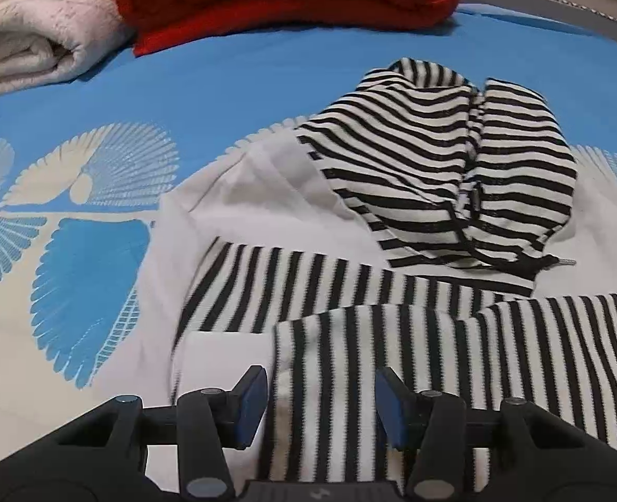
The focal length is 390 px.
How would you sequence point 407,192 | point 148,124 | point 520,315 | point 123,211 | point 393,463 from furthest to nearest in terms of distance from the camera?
point 148,124 > point 123,211 > point 407,192 > point 520,315 > point 393,463

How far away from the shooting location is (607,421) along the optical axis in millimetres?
175

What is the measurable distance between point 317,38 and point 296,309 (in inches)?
19.67

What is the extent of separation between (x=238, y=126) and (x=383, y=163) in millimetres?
190

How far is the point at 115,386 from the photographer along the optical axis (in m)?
0.221

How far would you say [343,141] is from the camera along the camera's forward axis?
307 millimetres

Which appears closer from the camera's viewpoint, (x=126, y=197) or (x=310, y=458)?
(x=310, y=458)

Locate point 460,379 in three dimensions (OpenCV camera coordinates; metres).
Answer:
(0.089, 0.075, 0.207)

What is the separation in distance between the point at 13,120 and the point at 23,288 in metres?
0.480

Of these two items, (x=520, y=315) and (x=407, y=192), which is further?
(x=407, y=192)

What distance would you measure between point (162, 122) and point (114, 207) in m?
0.148

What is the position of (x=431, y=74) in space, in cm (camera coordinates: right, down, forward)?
(13.5, -20.2, 39.2)

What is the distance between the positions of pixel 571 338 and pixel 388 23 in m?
0.577

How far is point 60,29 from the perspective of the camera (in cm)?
53.3

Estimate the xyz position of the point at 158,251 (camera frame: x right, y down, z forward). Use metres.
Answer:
(-0.114, -0.001, 0.280)

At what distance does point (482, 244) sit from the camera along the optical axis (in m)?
0.278

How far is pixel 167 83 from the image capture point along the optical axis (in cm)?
51.6

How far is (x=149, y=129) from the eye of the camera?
0.439m

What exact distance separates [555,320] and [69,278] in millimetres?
392

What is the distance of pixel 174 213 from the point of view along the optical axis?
305 mm

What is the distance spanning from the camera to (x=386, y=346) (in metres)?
0.226

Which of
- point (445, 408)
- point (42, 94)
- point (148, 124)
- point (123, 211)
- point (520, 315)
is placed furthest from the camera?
point (42, 94)

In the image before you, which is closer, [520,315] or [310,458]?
[310,458]
